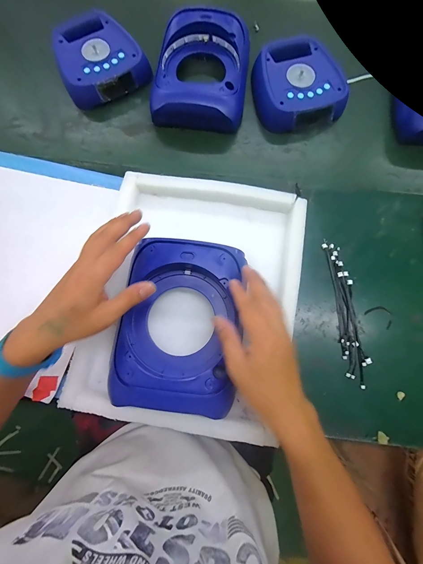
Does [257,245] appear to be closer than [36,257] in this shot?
Yes

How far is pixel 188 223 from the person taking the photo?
0.418 metres

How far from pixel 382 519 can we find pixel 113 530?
2.789ft

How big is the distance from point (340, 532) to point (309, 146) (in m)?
0.570

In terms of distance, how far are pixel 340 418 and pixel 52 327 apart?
0.392 metres

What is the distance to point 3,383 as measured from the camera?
0.296m

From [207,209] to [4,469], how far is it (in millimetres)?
1351

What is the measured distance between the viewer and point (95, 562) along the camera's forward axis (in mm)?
208

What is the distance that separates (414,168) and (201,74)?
0.466m

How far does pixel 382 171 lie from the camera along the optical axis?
45.8 cm

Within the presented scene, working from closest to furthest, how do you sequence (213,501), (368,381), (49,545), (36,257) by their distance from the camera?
(49,545), (213,501), (368,381), (36,257)

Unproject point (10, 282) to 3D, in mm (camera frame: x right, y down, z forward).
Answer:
(-366, 0, 452)

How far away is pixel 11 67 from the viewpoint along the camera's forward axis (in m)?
1.029

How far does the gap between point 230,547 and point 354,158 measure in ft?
1.958

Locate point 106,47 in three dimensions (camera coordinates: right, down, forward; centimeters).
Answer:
(-20.1, -45.0, 47.6)

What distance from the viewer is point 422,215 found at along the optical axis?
43.3cm

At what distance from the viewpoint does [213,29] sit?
1.564ft

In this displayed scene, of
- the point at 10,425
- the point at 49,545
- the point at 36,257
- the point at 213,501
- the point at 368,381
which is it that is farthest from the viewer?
the point at 10,425

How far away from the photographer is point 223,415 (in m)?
0.311

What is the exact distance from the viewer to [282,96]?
1.493ft

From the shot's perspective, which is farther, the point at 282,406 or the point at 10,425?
the point at 10,425

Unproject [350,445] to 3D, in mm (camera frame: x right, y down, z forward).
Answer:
(432, 509, 773)

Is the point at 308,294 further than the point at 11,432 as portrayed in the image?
No
